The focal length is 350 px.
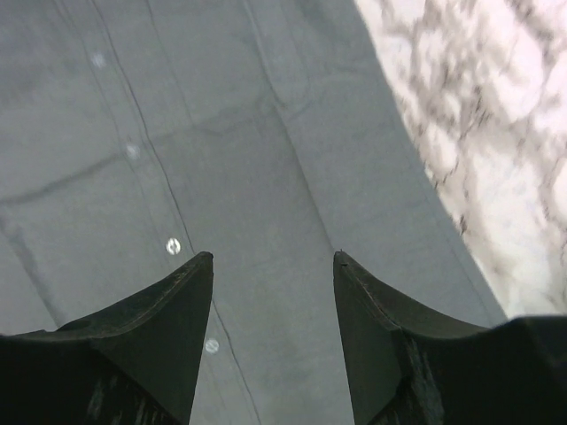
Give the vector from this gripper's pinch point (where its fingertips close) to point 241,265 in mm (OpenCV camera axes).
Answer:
(-32, 23, 146)

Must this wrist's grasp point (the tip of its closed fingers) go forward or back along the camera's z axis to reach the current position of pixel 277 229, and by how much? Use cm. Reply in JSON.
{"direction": "forward", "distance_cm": 14.5}

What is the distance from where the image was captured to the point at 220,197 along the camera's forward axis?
29.5 centimetres

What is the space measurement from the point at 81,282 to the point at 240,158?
17.6 cm

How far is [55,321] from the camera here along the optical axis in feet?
0.99

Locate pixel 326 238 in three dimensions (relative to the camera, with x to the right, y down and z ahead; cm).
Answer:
(3.4, 2.0, 29.3)

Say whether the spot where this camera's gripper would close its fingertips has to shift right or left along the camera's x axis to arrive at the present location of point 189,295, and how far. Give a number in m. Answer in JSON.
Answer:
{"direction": "left", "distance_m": 0.025}

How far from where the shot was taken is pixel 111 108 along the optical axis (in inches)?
11.65

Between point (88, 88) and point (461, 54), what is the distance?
32.1 centimetres

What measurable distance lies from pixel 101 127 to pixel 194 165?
8.7 cm

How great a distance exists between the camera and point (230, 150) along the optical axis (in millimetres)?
294

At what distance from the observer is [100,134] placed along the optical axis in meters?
0.30

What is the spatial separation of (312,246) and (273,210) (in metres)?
0.04

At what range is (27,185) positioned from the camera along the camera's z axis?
29.7 cm

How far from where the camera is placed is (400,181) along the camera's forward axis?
0.964 ft

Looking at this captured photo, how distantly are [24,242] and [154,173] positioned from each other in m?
0.13

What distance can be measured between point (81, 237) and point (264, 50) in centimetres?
22.5

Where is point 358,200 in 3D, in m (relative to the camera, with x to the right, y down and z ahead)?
(0.061, -0.012, 0.293)

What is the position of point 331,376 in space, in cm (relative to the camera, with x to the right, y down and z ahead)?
(3.8, 13.6, 29.0)

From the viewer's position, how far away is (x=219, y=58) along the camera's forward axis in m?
0.29

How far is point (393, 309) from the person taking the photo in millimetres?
85

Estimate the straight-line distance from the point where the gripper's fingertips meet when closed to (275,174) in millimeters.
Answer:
154
